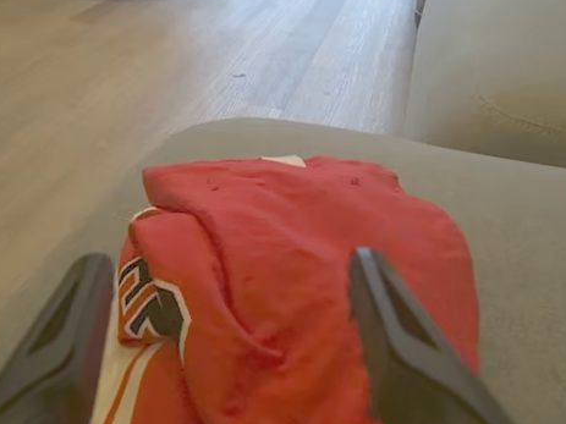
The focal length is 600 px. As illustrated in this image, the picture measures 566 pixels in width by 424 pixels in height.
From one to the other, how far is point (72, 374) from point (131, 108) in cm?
129.9

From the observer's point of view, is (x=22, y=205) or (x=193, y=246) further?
(x=22, y=205)

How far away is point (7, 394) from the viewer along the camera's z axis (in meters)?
0.07

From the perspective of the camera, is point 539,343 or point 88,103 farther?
point 88,103

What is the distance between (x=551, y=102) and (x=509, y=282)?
40.5 cm

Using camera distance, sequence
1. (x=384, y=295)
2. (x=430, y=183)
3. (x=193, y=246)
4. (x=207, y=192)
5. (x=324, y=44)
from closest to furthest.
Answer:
(x=384, y=295), (x=193, y=246), (x=207, y=192), (x=430, y=183), (x=324, y=44)

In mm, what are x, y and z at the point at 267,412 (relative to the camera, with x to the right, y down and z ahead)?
(-5, 66, 198)

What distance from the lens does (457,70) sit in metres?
0.78

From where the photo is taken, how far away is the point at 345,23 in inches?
79.88

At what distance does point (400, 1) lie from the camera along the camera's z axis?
2.36 m

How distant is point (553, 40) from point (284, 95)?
0.76m

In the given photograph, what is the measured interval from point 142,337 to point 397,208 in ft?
0.43

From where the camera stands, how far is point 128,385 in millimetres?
223

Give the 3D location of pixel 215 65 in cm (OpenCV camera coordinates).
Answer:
(-17.7, -38.9, 158.4)

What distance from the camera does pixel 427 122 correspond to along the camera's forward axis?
0.79 meters

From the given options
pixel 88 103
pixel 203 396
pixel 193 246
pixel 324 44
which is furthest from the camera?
pixel 324 44

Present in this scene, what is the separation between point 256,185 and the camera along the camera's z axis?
0.901 ft

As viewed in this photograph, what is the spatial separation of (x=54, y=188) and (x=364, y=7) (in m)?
1.55

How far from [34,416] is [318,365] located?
5.64 inches

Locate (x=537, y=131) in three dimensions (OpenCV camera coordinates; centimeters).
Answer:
(26.0, -8.3, 63.9)

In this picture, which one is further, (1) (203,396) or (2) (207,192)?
(2) (207,192)

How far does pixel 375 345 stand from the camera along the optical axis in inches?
3.56

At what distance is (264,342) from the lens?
0.21 meters
